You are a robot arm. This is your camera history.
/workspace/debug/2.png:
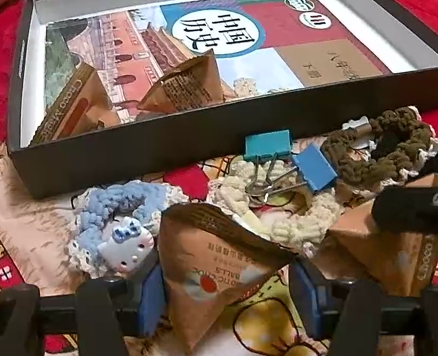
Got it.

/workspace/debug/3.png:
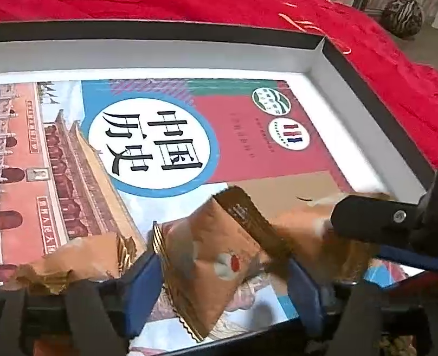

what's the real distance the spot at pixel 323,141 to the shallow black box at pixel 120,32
16.1 cm

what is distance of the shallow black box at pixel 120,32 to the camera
26.0 cm

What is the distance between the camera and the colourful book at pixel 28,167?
19.9 cm

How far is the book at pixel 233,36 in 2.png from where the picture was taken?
32.0 cm

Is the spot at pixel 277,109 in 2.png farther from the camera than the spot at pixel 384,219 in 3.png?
yes

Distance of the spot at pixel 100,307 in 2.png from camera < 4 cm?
no

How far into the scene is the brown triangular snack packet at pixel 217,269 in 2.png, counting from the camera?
13.1 cm

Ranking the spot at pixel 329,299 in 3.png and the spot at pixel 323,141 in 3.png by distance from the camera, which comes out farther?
the spot at pixel 323,141 in 3.png

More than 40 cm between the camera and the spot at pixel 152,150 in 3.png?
no

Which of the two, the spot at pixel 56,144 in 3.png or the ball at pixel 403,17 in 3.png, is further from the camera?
the ball at pixel 403,17 in 3.png

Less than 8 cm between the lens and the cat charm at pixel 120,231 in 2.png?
no

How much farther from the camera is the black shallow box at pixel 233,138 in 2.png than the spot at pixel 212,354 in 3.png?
9.5 cm

